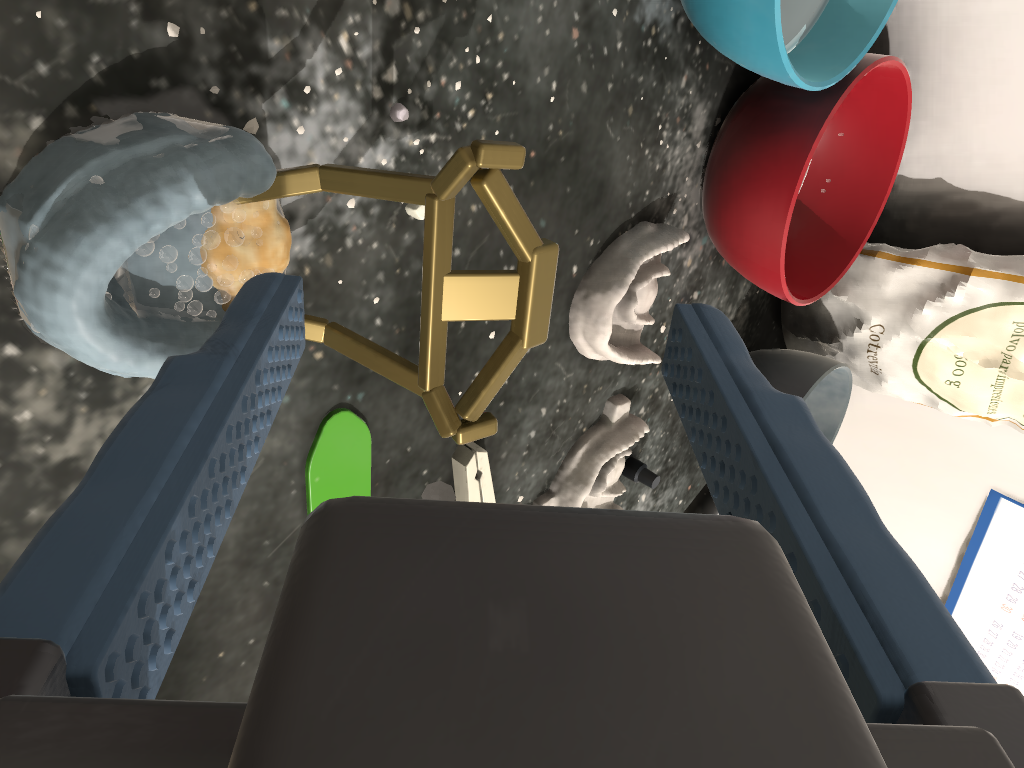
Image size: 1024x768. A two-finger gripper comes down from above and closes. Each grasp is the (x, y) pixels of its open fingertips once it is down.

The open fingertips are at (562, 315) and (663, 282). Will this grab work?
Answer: No

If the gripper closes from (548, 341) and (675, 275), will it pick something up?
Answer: No

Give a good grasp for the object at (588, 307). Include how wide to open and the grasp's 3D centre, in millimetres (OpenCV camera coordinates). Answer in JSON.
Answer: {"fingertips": [[597, 372], [645, 211]], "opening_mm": 74, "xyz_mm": [47, -39, 339]}

